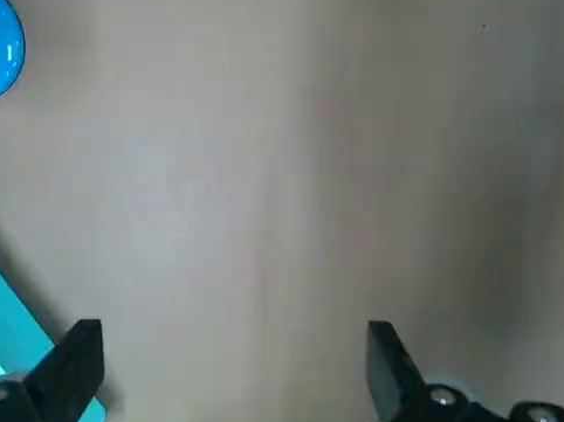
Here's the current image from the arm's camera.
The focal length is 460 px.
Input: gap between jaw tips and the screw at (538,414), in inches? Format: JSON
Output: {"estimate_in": 3.6}
